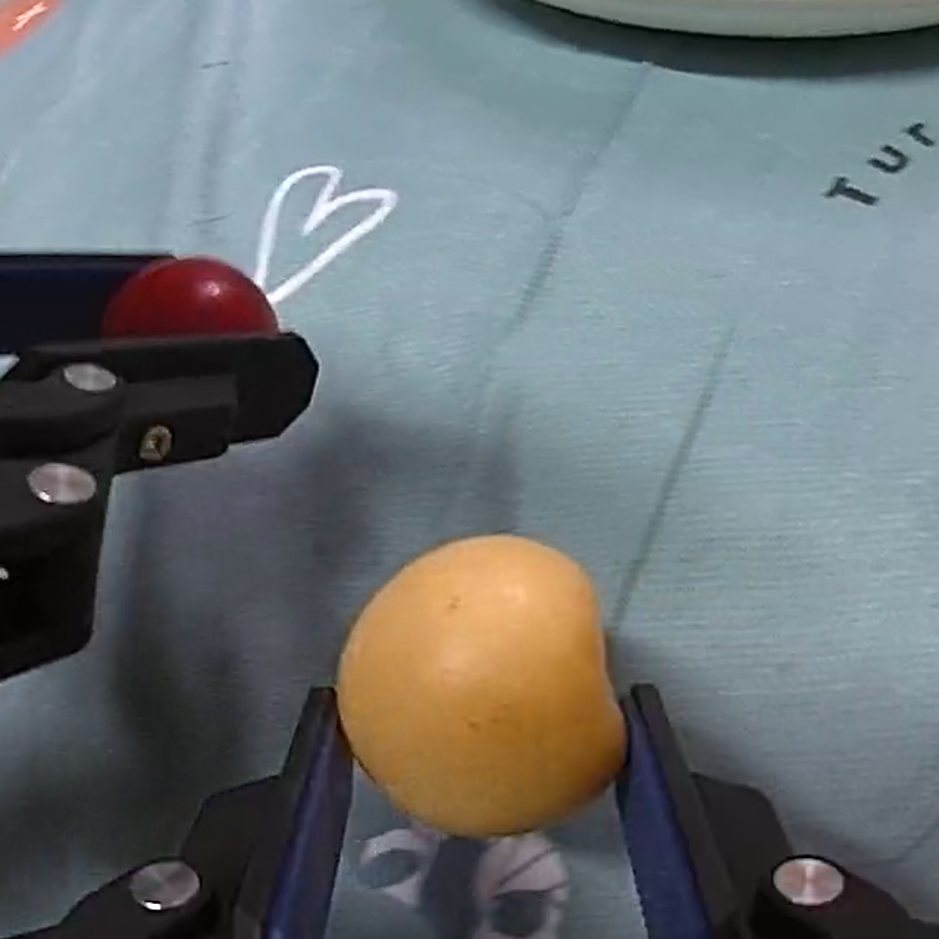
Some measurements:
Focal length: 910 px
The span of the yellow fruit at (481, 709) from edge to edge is 3.2 cm.
